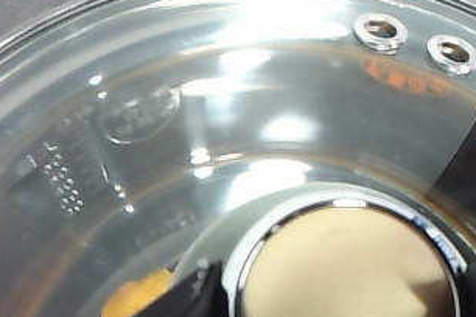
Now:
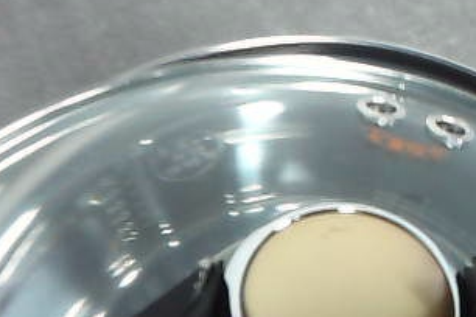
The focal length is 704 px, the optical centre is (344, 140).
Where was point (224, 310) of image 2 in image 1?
on the gripper
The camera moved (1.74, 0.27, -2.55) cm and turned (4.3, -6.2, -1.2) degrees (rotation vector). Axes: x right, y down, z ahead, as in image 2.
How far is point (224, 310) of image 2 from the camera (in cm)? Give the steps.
Same point in image 1: it moves with the camera, so can't triangulate
Depth ≈ 11.0 cm
